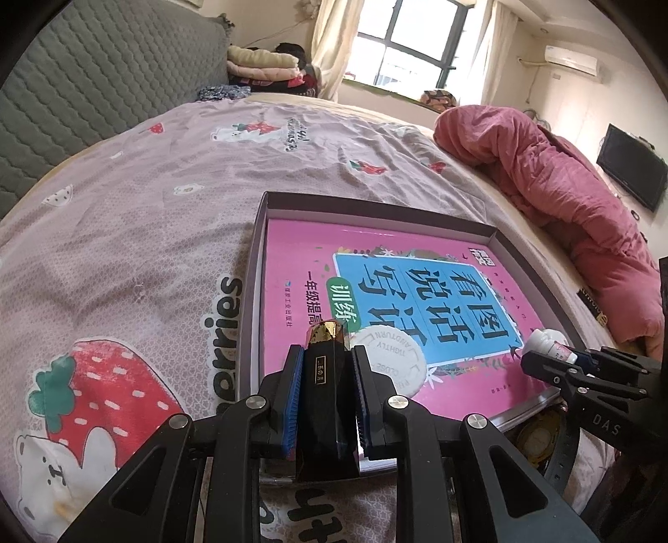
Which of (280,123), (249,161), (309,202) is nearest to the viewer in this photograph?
(309,202)

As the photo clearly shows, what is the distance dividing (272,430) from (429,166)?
67.0 cm

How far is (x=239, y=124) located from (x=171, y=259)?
0.488m

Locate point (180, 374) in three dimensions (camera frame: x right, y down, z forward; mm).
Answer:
(-83, 49, 121)

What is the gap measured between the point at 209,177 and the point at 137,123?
1.993 ft

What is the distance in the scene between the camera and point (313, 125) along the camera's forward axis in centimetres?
56.5

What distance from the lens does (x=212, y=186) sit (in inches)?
10.63

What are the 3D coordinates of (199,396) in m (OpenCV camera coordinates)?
(-0.069, 0.058, 0.116)

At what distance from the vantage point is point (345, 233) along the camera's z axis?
251 mm

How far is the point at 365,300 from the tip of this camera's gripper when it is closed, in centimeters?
7.0

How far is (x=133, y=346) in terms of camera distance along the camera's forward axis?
12.2cm

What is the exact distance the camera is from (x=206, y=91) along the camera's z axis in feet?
2.869

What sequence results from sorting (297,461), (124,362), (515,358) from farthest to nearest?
(515,358)
(124,362)
(297,461)

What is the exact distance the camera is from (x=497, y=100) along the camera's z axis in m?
2.019

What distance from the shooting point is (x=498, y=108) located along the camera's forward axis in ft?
2.025

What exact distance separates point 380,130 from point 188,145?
24.75 inches

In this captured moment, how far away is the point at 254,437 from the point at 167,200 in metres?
0.266

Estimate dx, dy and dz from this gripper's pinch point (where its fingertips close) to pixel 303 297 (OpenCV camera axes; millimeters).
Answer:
(-18, -27, 51)

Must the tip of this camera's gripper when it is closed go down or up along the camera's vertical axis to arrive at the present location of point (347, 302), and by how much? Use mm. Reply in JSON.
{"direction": "up", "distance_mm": 24}

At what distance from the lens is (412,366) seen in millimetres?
134

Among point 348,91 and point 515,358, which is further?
point 348,91

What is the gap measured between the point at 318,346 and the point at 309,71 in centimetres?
258.8

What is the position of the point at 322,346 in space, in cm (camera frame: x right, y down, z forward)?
(-0.3, 2.7, 11.6)

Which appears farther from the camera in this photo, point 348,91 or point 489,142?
point 348,91

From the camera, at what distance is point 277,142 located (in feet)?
1.409

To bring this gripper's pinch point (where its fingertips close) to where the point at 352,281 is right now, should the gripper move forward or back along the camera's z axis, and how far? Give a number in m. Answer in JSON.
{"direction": "forward", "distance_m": 0.073}
